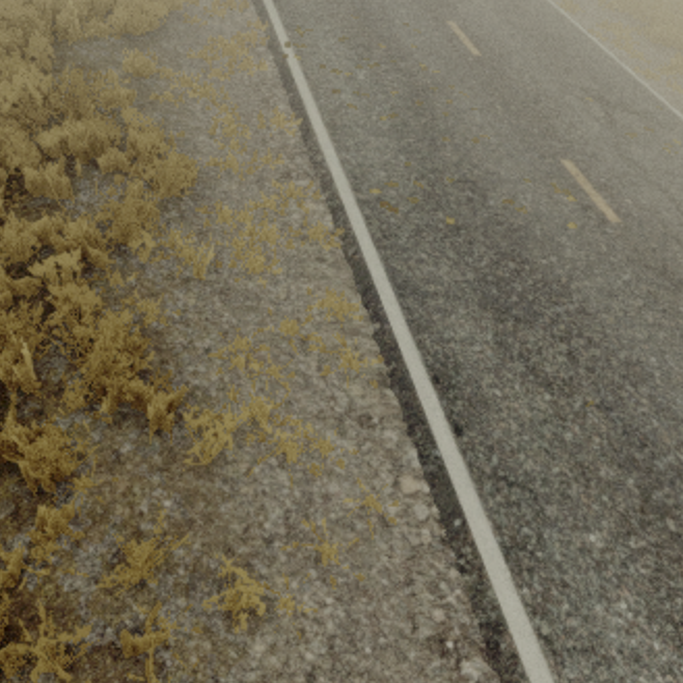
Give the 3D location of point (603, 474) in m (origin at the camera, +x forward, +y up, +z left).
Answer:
(6.19, -1.17, -2.24)

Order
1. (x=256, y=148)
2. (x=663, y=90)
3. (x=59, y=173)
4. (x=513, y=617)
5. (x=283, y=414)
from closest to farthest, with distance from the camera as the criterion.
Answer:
(x=513, y=617)
(x=283, y=414)
(x=59, y=173)
(x=256, y=148)
(x=663, y=90)

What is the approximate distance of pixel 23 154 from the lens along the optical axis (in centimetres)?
728

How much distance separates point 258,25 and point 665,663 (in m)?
11.0

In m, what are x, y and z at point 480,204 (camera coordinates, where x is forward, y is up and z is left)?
(8.91, 1.77, -1.73)

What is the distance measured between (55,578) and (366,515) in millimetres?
2440

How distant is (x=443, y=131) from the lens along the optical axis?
1012 centimetres

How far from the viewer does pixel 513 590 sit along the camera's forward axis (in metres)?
5.21

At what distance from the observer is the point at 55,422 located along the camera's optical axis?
529cm

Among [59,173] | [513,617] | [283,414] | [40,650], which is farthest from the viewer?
[59,173]

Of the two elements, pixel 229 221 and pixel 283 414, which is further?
pixel 229 221

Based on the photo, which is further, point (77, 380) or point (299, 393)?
point (299, 393)

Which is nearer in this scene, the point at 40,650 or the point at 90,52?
the point at 40,650

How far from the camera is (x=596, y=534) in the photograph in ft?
18.8

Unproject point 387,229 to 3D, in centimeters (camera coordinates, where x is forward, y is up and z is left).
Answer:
(812, 134, -50)

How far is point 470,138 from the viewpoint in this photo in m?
10.1

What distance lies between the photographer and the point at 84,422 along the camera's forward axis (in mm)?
5279

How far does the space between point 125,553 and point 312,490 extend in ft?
5.29

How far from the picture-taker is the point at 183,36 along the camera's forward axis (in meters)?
11.0

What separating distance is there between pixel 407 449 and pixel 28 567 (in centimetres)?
327

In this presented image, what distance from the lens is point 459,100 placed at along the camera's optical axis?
10996mm

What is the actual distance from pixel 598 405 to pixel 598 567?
177 cm

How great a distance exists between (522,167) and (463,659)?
7.08 m
